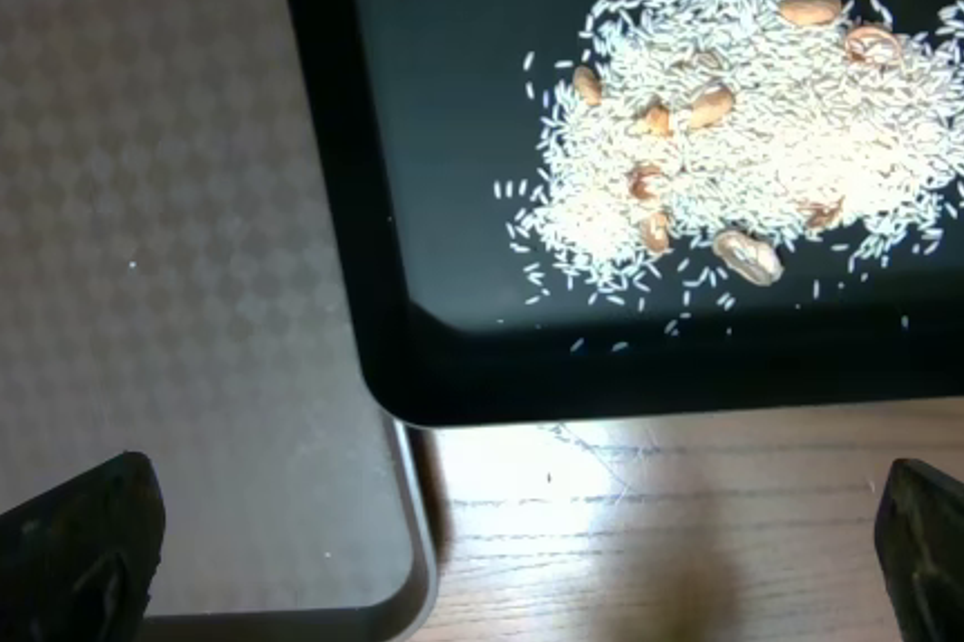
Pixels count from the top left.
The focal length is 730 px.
**Question:** My fingers vs the shallow black rectangular tray at pixel (417, 312): how far apart, left to right?
[A] right: 1.6 inches [B] left: 1.6 inches
**Answer:** [B] left: 1.6 inches

**Question:** Should you shift left or right to be lined up with the textured brown serving tray at pixel (72, 146)?
[A] left [B] right
**Answer:** [A] left

